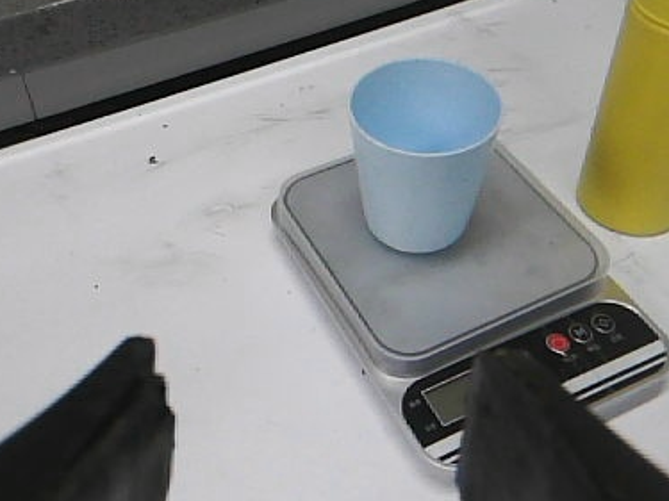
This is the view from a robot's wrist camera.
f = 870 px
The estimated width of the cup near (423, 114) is 0.064 m.
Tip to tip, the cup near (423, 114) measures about 0.099 m.
